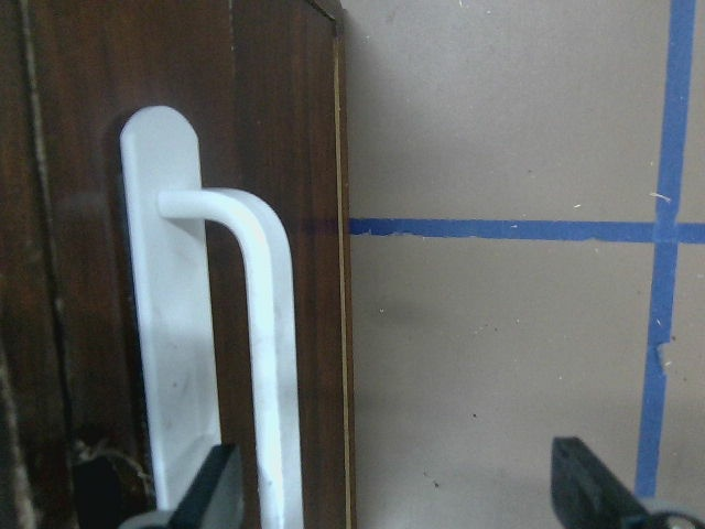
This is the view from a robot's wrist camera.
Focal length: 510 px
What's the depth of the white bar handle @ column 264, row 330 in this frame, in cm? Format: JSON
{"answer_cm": 13.1}

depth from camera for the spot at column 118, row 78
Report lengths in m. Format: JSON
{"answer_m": 0.126}

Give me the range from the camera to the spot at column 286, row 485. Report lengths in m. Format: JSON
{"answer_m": 0.139}

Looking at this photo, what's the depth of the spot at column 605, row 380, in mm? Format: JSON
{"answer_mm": 262}

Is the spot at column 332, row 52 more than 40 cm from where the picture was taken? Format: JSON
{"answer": false}

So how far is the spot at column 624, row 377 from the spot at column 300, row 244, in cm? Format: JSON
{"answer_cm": 17.7}

